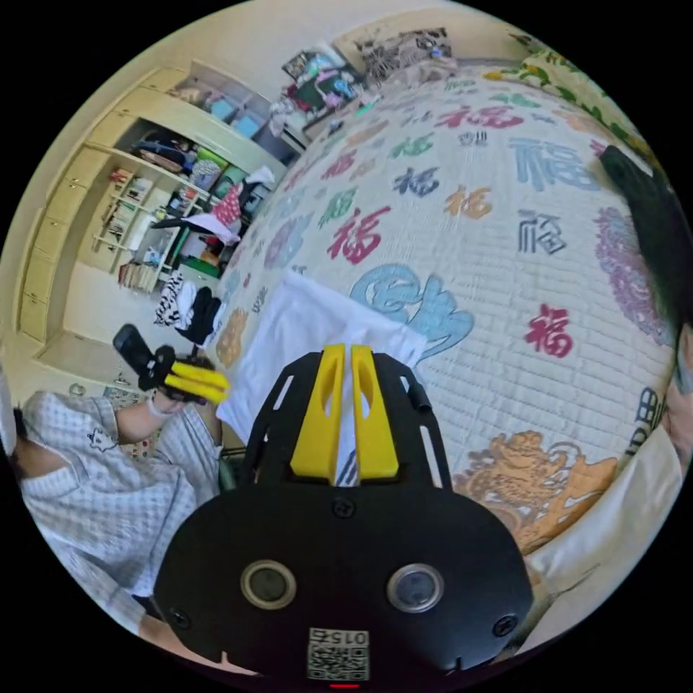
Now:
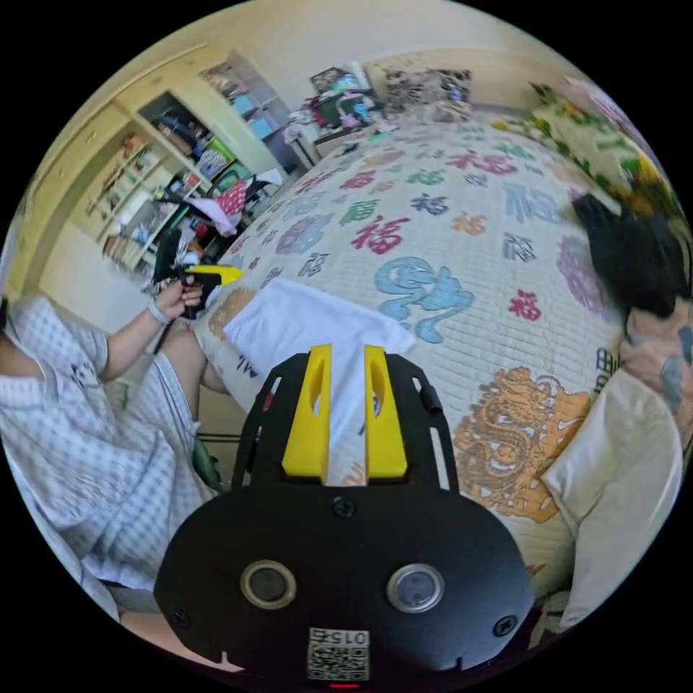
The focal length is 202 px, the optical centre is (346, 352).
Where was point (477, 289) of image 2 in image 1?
[480, 306]
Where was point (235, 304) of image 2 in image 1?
[235, 328]
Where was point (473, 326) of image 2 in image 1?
[470, 369]
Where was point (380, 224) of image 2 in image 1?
[357, 220]
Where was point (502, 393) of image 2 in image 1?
[497, 466]
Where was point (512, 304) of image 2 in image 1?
[530, 329]
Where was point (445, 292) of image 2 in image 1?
[434, 315]
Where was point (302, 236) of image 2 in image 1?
[284, 245]
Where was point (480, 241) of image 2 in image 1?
[484, 227]
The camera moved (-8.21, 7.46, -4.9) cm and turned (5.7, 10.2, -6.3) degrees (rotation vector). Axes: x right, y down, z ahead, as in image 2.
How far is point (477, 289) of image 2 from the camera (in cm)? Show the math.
In image 1: (480, 306)
Lens distortion: too large to triangulate
Depth by eye ≈ 23.9 cm
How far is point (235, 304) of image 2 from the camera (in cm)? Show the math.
In image 1: (235, 328)
Lens distortion: too large to triangulate
Depth by eye ≈ 50.7 cm
